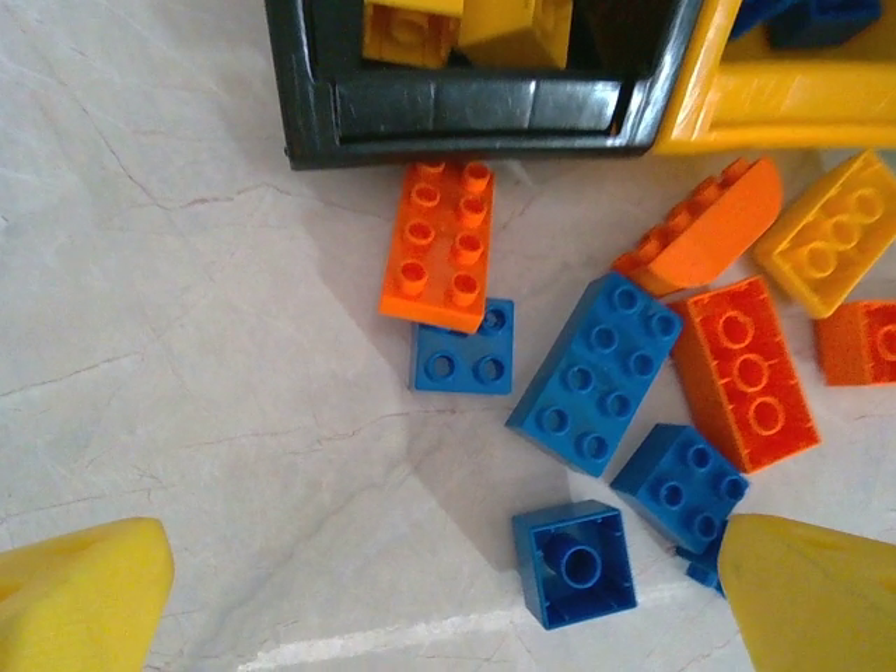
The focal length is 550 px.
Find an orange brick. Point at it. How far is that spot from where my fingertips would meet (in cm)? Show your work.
Where the fingertips would meet: pixel (444, 545), depth ≈ 9.3 cm
Orange brick: pixel (732, 357), depth ≈ 19.3 cm
Ahead = object depth - fingertip depth = 19.3 - 9.3 = 10.0 cm
Right of the fingertips ≈ 10.3 cm
Down from the fingertips ≈ -2.8 cm
Distance = √(ahead² + right² + down²) = √(10.0² + 10.3² + (-2.8)²) = 14.6 cm
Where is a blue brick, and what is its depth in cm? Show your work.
Position in the image: (580, 402)
Edge pixels: (552, 451), (645, 295)
Apparent size = √((645 - 552)² + (451 - 295)²) = 182 px
True size ≈ 6.3 cm
Depth = focal length × true size / apparent size = 550 × 6.3 / 182 = 19.0 cm
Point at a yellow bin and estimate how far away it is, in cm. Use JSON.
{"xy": [745, 94], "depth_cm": 17.8}
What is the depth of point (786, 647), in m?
0.08
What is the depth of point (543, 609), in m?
0.17
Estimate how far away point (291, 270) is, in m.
0.19
